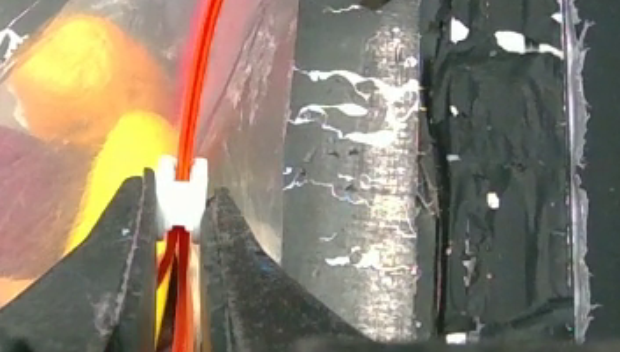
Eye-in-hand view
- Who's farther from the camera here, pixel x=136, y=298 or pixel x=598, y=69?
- That's pixel x=598, y=69.
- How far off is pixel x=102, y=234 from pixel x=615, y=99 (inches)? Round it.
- That's roughly 15 inches.
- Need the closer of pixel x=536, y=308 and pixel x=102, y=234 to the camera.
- Pixel x=102, y=234 is the nearer one.
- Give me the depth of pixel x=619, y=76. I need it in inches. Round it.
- It's roughly 17 inches from the lens.
